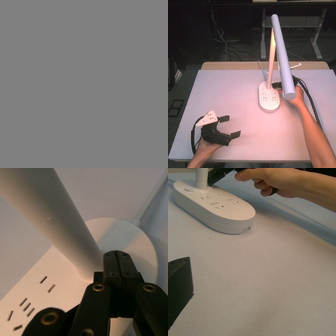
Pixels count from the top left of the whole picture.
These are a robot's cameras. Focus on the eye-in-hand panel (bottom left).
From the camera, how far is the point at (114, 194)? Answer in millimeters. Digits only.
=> 197
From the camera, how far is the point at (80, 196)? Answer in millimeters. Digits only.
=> 220
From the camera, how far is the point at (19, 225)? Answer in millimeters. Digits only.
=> 240
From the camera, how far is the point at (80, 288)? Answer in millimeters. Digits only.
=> 119
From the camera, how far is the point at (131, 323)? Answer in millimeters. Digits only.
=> 92
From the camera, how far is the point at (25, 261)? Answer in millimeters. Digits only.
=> 199
